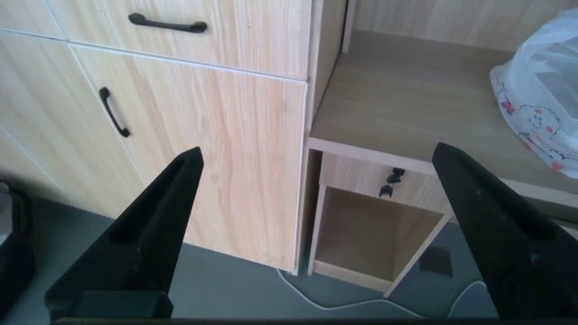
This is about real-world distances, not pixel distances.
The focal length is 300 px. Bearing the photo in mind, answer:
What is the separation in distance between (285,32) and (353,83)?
0.279m

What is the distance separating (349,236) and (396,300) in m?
0.283

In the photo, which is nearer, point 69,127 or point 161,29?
point 161,29

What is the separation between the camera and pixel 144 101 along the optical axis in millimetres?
596

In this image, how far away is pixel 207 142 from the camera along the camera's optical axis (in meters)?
0.632

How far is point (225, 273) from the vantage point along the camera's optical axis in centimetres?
108.5

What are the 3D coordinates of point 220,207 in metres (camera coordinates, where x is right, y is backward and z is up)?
(-0.187, -0.825, -0.105)

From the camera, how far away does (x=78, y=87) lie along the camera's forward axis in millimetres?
630

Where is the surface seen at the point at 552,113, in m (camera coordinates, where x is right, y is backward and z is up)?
(0.433, -0.481, 0.093)

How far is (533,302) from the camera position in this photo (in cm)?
7.6

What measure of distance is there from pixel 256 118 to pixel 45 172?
95.5cm

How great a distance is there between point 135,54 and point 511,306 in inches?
23.33

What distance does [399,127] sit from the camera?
559 mm

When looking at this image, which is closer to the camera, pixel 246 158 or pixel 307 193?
pixel 246 158

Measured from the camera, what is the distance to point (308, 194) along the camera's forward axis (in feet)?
2.380

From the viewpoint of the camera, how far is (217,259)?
44.04 inches

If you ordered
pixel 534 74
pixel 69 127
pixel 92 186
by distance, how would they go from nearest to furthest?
pixel 534 74
pixel 69 127
pixel 92 186
